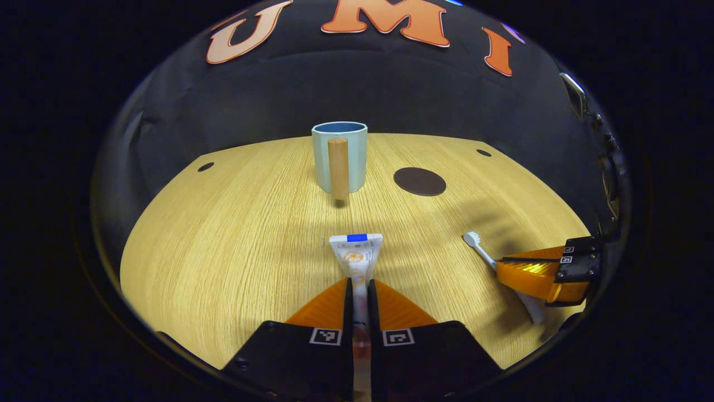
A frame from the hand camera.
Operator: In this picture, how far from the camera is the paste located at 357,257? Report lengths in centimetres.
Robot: Around 15.3 centimetres.
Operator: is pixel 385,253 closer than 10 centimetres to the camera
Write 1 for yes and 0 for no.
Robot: 0
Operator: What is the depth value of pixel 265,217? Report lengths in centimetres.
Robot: The camera is 23.1 centimetres from pixel 265,217.
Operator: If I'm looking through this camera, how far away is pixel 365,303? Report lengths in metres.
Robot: Around 0.110 metres.
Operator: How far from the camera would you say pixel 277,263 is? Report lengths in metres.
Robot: Roughly 0.173 metres.
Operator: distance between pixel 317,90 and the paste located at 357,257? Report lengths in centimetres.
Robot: Just about 50.2 centimetres.
